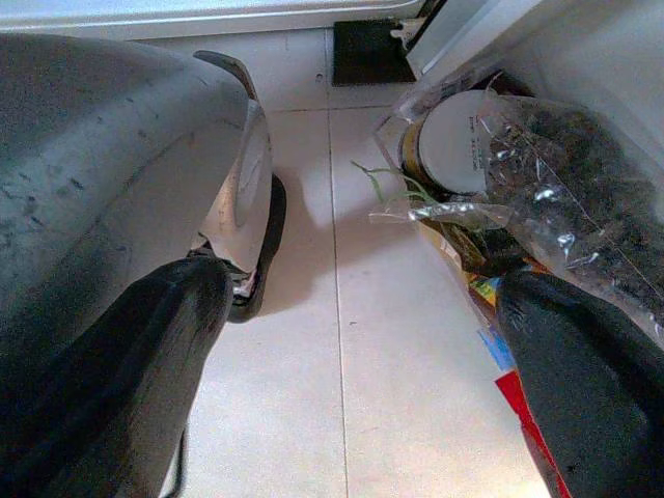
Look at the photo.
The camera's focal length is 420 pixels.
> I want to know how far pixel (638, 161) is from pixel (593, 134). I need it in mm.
29mm.
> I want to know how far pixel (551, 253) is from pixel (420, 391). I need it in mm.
362mm.
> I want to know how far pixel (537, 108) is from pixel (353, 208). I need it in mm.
323mm.
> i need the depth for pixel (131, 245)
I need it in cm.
9.9cm.
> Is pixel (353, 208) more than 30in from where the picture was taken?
No.
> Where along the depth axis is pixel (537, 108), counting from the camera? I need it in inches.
10.6in.
